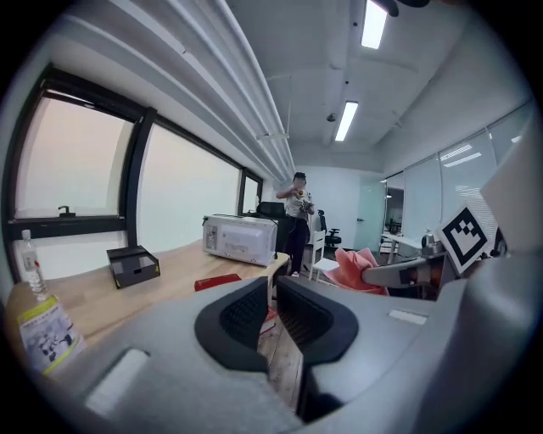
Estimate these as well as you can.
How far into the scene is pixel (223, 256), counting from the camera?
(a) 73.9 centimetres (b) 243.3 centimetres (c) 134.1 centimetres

(a) 73.9 centimetres

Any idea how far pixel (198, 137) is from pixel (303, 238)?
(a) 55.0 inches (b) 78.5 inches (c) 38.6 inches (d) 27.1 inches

(b) 78.5 inches

